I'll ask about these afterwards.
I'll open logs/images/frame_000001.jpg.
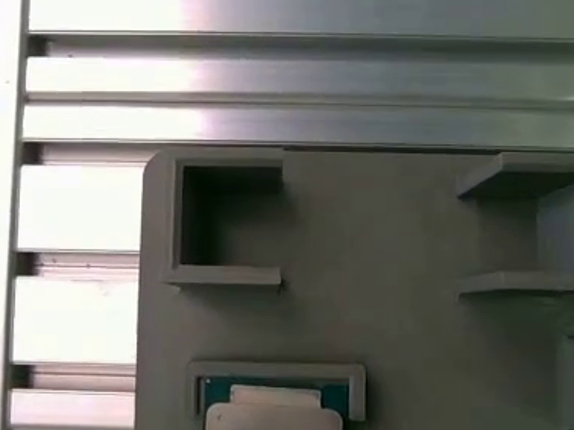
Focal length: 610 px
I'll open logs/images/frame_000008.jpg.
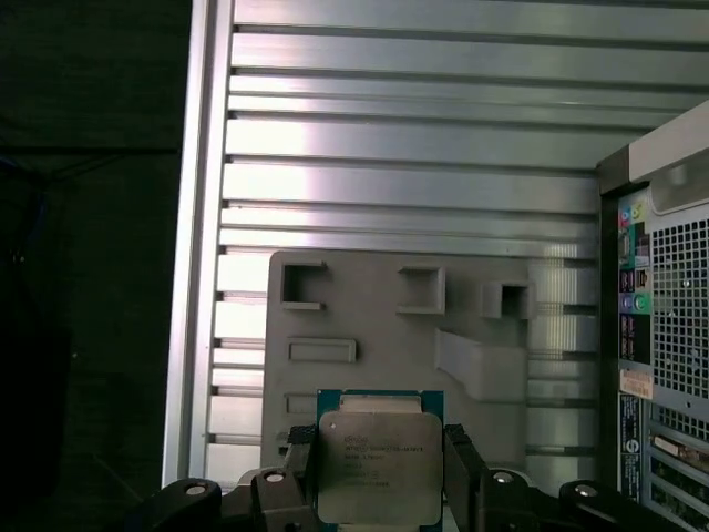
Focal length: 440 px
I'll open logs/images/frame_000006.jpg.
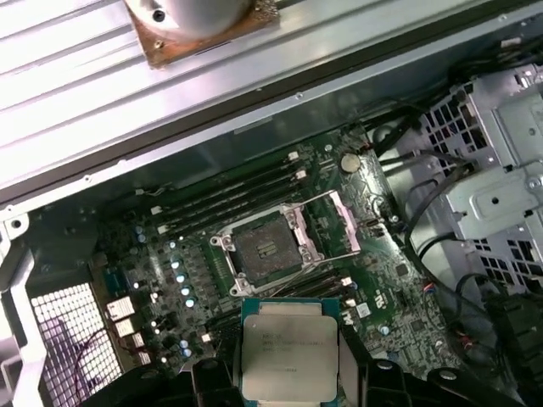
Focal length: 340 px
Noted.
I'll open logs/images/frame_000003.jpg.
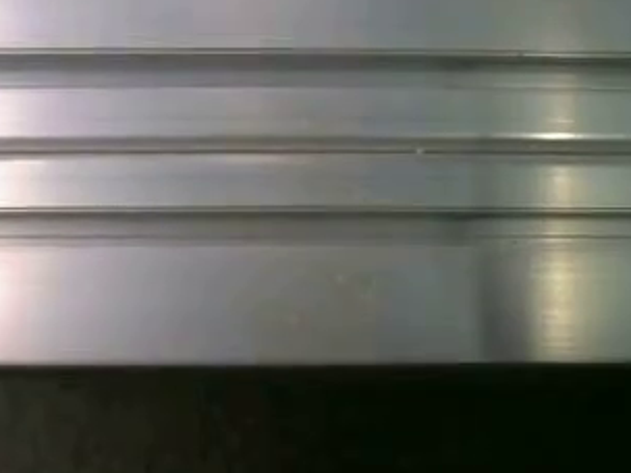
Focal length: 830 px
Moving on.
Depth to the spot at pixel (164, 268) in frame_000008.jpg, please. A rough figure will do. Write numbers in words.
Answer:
One hundred twenty centimetres.
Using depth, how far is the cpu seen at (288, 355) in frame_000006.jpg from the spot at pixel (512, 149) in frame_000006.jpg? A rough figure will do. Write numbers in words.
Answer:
Twenty-five centimetres.
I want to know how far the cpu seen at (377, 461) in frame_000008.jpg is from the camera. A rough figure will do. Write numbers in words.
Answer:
Fifteen centimetres.
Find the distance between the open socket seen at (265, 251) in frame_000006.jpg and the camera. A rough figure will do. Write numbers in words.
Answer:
Thirty-four centimetres.
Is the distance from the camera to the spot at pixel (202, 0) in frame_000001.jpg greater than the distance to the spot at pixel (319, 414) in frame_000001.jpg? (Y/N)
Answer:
Y.
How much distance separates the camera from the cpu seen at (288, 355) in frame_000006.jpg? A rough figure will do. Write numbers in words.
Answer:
Fifteen centimetres.
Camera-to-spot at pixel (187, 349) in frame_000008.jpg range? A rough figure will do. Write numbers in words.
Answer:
Thirty-seven centimetres.
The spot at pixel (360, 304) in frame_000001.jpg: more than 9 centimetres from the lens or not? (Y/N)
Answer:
Y.
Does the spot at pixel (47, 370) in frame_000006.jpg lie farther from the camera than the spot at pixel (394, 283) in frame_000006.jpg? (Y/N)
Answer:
N.
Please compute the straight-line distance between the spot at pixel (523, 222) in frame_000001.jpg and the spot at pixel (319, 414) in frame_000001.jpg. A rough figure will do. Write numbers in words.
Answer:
Nine centimetres.
